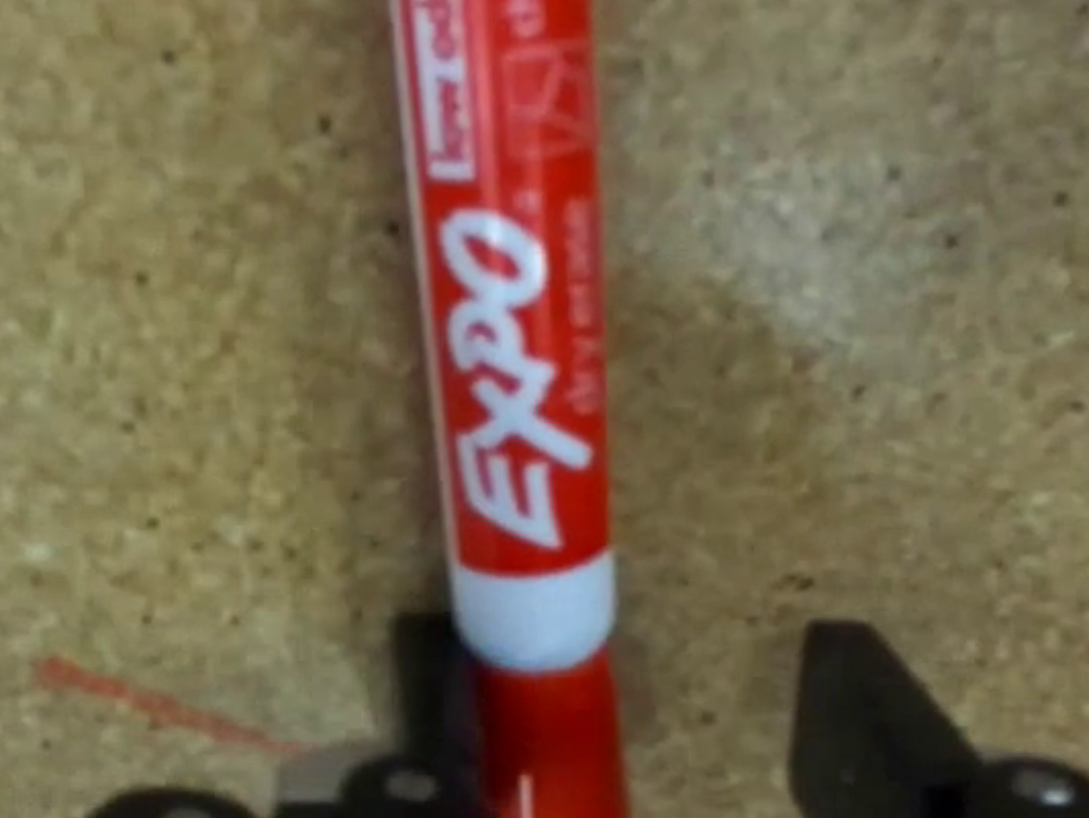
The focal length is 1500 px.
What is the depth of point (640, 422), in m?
0.17
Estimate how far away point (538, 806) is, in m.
0.17
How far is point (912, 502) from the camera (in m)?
0.18
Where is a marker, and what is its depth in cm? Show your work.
Position in the image: (528, 352)
Opposite edges: (427, 335), (600, 329)
Apparent size = sqrt((600 - 427)^2 + (335 - 329)^2) = 173 px
Physical size ≈ 1.6 cm
Distance from the camera = focal length * physical size / apparent size = 1500 * 1.6 / 173 = 13.9 cm
